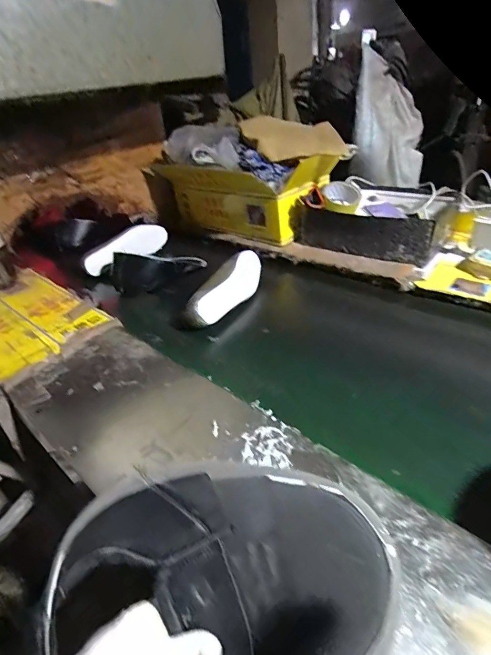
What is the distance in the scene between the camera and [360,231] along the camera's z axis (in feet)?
2.86

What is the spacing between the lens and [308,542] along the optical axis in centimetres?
30.0

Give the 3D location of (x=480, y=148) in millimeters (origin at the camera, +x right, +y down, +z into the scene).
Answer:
(1245, -952, 2023)

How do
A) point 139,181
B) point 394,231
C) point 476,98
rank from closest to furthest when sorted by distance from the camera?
point 394,231, point 139,181, point 476,98

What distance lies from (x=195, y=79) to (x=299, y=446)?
0.88 m

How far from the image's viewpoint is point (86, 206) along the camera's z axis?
1082mm

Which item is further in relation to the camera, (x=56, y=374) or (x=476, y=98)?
(x=476, y=98)

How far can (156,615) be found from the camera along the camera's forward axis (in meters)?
0.30

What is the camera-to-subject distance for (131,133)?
1212mm

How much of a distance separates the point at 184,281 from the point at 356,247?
418 millimetres

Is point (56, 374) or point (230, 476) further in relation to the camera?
point (56, 374)

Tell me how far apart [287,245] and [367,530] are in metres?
0.79

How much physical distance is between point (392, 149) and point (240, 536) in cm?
169.6

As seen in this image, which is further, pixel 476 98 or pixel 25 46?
pixel 476 98

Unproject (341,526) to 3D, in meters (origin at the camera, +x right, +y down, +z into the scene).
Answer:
(0.075, 0.157, 0.301)

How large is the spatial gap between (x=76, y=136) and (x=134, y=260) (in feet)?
1.46

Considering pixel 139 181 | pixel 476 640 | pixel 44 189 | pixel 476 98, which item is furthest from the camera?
pixel 476 98

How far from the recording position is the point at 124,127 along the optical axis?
1.18 metres

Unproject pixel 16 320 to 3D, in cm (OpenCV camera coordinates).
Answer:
(-47.1, -1.5, 78.6)

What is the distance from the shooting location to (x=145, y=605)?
11.83 inches

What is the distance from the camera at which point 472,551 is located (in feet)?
1.18

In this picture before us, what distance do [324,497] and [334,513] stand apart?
1.4 centimetres

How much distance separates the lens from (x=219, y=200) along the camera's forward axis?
1138 mm
